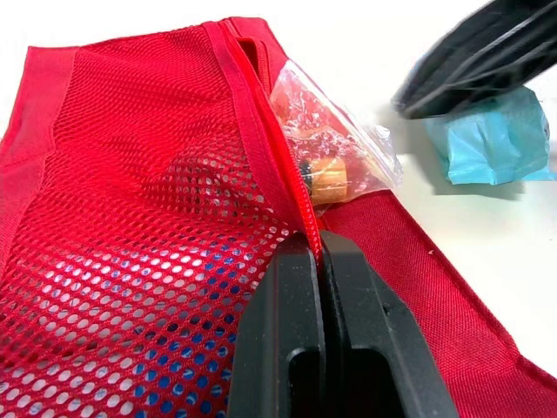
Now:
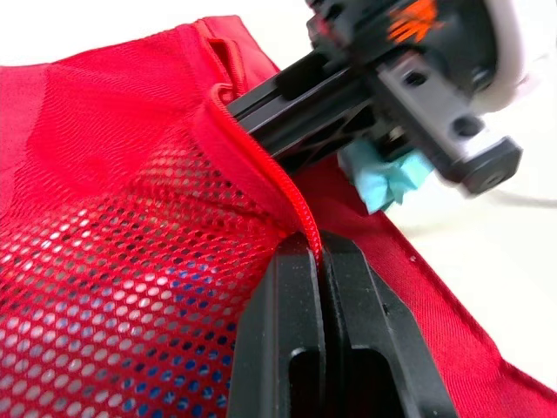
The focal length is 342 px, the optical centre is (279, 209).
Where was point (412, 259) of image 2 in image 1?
[430, 252]
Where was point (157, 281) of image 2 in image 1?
[184, 260]
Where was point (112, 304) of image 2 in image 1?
[141, 280]
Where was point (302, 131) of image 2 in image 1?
moved
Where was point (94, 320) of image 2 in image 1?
[123, 295]
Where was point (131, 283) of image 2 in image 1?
[159, 261]
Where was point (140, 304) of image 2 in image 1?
[168, 281]
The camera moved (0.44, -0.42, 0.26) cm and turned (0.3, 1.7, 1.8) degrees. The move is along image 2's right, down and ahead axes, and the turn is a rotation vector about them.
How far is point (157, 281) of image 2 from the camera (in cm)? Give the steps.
Same point in image 1: (184, 260)
Lens distortion: small
Corrected for the turn = (184, 260) rotated by (-0.3, -1.7, -1.8) degrees = (175, 265)
Parallax in x = 175 - 157 = 18 px
Pixels from centre = 175 - 279 = -104 px
Depth = (focal length * move right - pixels from centre * move ahead) / parallax = (342 * 0.44 - (-104) * 0.26) / 18 = (150.48 - (-27.04)) / 18 = 177.52 / 18 = 9.9 cm
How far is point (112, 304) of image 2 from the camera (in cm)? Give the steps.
Same point in image 1: (141, 280)
Lens distortion: small
Corrected for the turn = (141, 280) rotated by (-0.3, -1.7, -1.8) degrees = (131, 287)
Parallax in x = 131 - 112 = 19 px
Pixels from centre = 131 - 279 = -148 px
Depth = (focal length * move right - pixels from centre * move ahead) / parallax = (342 * 0.44 - (-148) * 0.26) / 19 = (150.48 - (-38.48)) / 19 = 188.96 / 19 = 9.9 cm
